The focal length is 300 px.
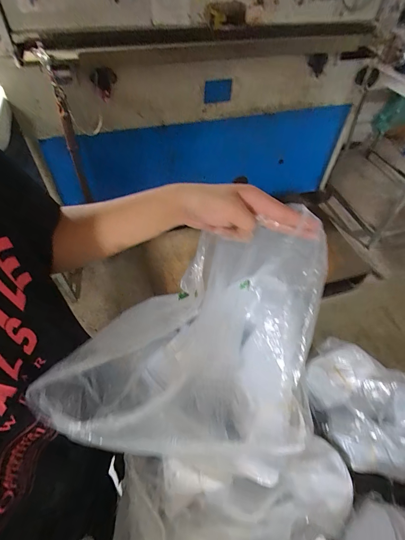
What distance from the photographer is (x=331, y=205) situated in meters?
2.237

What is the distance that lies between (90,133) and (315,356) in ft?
4.455

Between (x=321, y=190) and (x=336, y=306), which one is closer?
(x=336, y=306)

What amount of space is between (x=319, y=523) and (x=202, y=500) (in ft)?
0.592

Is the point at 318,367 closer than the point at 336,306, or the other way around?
the point at 318,367

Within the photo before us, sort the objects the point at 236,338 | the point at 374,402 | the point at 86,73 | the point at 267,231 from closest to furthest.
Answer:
the point at 267,231
the point at 236,338
the point at 374,402
the point at 86,73

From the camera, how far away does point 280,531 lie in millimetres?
418

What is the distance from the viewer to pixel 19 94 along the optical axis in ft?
4.002

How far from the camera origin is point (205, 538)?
38.5 centimetres

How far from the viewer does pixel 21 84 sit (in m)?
1.194

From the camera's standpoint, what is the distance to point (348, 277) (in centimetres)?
175.7

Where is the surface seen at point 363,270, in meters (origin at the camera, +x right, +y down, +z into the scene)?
(0.934, 0.002, 1.720)

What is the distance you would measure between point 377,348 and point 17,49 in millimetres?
1569

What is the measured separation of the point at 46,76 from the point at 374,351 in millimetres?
1428

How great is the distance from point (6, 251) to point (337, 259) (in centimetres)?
182.5

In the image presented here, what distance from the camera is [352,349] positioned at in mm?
598

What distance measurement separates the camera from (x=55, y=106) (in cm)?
119.8

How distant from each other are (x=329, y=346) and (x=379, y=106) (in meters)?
2.242

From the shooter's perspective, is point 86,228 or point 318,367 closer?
point 86,228

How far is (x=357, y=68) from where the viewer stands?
135.5 centimetres

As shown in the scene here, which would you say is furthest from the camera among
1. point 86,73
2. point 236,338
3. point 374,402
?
point 86,73

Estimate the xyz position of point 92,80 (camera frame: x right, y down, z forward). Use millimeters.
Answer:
(-457, -785, 1231)

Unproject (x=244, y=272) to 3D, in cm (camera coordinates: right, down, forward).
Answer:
(6.3, 0.4, 44.4)
